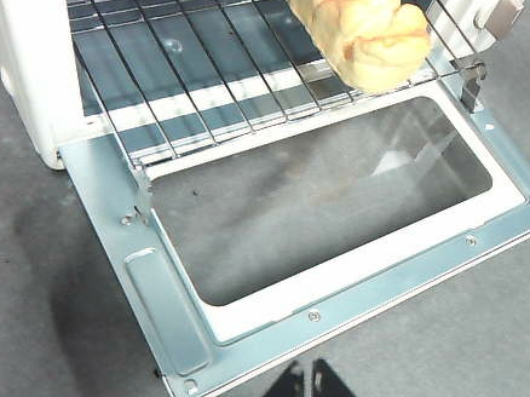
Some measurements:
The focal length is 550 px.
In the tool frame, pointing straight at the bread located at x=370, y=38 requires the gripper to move up.
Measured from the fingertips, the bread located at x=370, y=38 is 25 centimeters away.
